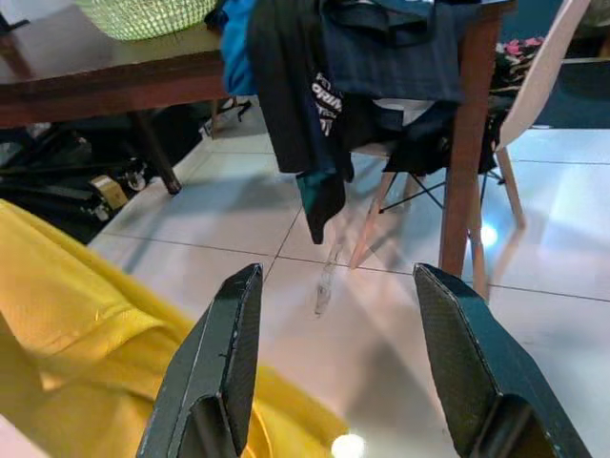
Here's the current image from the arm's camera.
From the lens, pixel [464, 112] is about 49.0 centimeters away.
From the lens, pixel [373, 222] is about 96.5 centimeters away.
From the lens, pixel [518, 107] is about 58.6 centimeters away.
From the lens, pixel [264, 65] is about 46.3 centimeters away.
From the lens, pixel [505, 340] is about 7.5 centimeters away.
